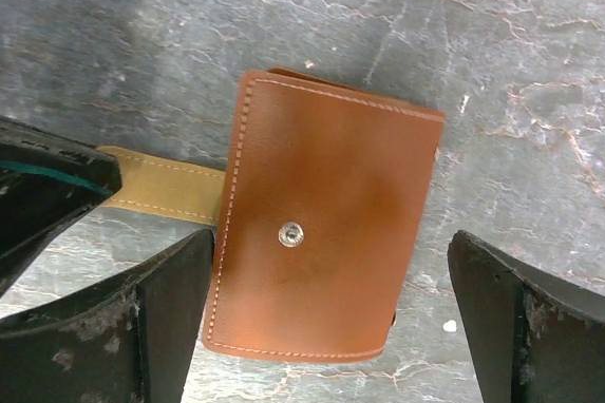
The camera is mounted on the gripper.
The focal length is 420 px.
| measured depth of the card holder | 0.141 m. |
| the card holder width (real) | 0.075 m. |
